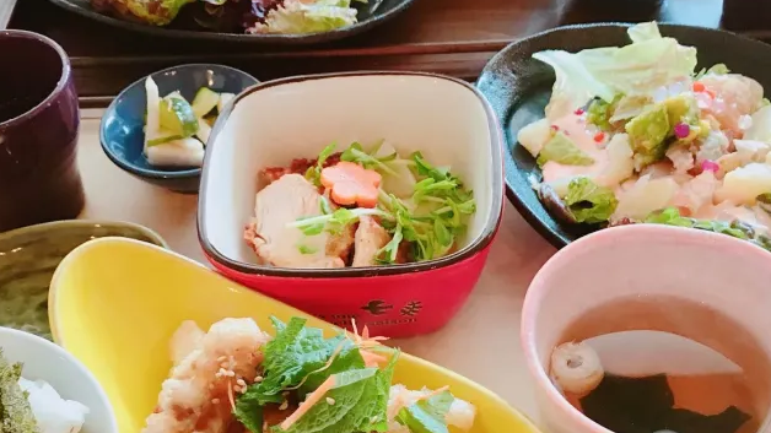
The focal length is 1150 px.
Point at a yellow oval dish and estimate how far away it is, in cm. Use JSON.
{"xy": [133, 371], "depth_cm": 33.9}
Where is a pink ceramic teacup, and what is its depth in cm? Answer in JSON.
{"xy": [694, 276], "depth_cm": 32.4}
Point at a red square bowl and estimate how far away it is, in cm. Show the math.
Pixel: (341, 124)
Endpoints: (204, 173), (501, 205)
Size in the image = √((501 - 204)² + (205 - 173)²) = 299 px
Real size ≈ 9.9 cm
Depth = focal length · real size / size in the image = 1150 · 9.9 / 299 = 38.1 cm
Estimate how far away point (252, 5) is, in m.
0.486
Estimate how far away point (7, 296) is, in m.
0.376
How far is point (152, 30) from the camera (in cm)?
47.1
